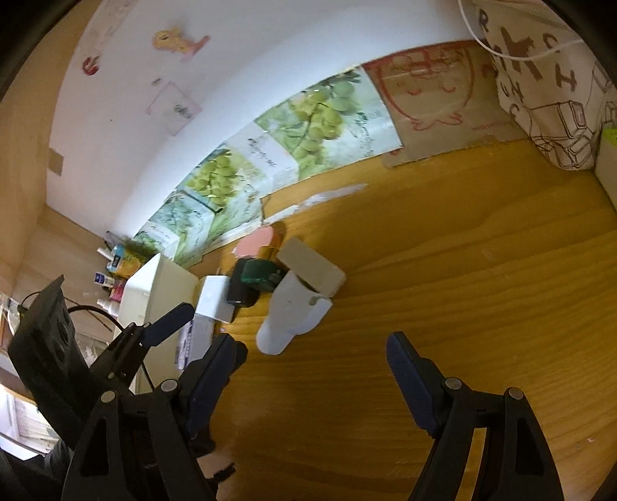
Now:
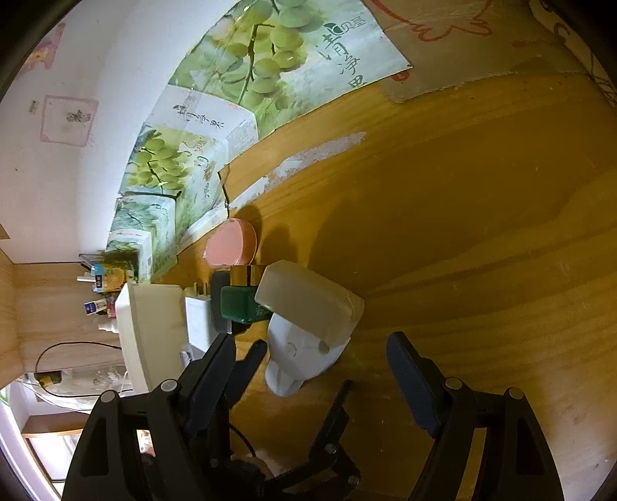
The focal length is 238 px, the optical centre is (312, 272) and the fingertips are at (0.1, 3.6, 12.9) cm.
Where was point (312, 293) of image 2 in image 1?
[315, 254]
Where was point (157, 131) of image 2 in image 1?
[229, 151]
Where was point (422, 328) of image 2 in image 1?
[386, 294]
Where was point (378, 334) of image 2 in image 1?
[353, 300]
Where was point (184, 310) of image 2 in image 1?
[196, 295]
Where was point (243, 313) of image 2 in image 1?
[261, 275]
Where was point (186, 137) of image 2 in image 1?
[246, 165]
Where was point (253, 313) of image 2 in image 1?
[267, 276]
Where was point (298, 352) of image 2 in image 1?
[293, 307]
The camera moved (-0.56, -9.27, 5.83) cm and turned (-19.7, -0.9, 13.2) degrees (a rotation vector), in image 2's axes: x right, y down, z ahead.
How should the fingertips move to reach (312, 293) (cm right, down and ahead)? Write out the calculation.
Match in image 1: (315, 254)
Lens distortion: small
Corrected for the turn = (315, 254) rotated by (19.7, 0.9, -13.2) degrees = (305, 166)
Disparity in y = 166 - 293 = -127 px
Pixels from centre = 166 - 272 = -106 px
Depth = (focal length * move down - pixels from centre * move ahead) / disparity = (238 * (-9.27) - (-106) * 5.83) / (-127) = (-2206.26 - (-617.98)) / (-127) = -1588.28 / (-127) = 12.5 cm
Right of the camera = (x - centre x) * depth / focal length = (312 - 312) * 12.5 / 238 = 0.0 cm
Down from the camera = (y - centre y) * depth / focal length = (293 - 272) * 12.5 / 238 = 1.1 cm
From the fingertips = (right, down, depth) - fingertips = (0.0, 1.1, 12.5) - (0.1, 3.6, 12.9) = (-0.1, -2.5, -0.4) cm
Would closing now pinch that exact spot? no
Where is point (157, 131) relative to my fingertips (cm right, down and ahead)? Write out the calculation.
Match in image 1: (229, 151)
Lens distortion: too large to triangulate
Depth by eye ~ 17.9 cm
Right of the camera ~ -16.5 cm
Down from the camera ~ -15.0 cm
From the fingertips = (right, down, depth) - fingertips = (-16.5, -15.0, 17.9) - (0.1, 3.6, 12.9) = (-16.6, -18.6, 5.0) cm
Would closing now pinch that exact spot? no
